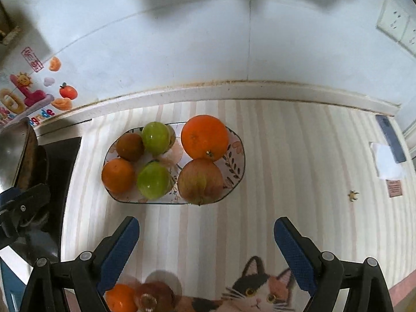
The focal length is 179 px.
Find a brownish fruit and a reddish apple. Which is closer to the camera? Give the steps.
Brownish fruit: pixel (154, 295), depth: about 20.4 cm
Reddish apple: pixel (200, 181), depth: about 23.5 cm
Comparison: 20.4 < 23.5
Answer: brownish fruit
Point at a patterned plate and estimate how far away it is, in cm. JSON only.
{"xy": [237, 158], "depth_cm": 30.4}
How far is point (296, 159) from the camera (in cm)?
31.4
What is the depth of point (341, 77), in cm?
28.2
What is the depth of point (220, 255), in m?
0.267
